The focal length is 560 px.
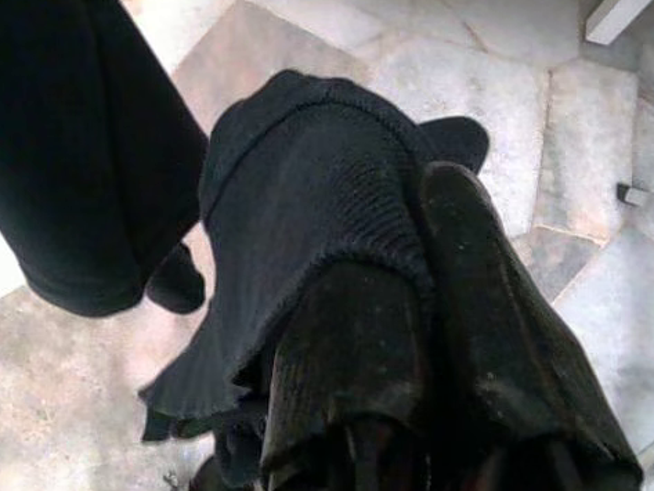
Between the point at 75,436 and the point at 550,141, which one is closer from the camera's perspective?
the point at 75,436

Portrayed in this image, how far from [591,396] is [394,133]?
5.7cm

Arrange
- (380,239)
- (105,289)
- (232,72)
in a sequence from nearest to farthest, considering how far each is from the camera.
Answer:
1. (380,239)
2. (105,289)
3. (232,72)

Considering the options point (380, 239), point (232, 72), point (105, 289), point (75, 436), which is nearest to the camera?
point (380, 239)

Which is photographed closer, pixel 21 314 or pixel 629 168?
pixel 21 314

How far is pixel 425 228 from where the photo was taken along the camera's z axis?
0.069m

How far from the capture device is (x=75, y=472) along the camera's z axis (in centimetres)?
61.3

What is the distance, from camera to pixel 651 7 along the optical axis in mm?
884

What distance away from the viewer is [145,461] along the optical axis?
24.55 inches

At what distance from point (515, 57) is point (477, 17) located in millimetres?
85

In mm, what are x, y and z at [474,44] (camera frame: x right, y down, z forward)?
(219, -298, 834)

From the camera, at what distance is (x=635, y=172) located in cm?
80.2

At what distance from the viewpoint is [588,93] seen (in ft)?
2.729

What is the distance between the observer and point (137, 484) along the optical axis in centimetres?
61.6

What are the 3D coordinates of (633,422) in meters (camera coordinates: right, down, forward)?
(0.373, 0.215, 0.698)

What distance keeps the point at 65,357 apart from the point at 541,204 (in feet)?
2.083

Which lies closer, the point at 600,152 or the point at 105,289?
the point at 105,289

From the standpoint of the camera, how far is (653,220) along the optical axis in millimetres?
783

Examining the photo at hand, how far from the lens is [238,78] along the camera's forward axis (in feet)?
2.549

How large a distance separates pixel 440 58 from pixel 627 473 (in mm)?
824

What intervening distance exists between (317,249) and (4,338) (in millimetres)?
696

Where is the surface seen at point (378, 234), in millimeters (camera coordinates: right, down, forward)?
(6, -1, 64)

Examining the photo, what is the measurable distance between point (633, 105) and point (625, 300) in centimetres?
29.9
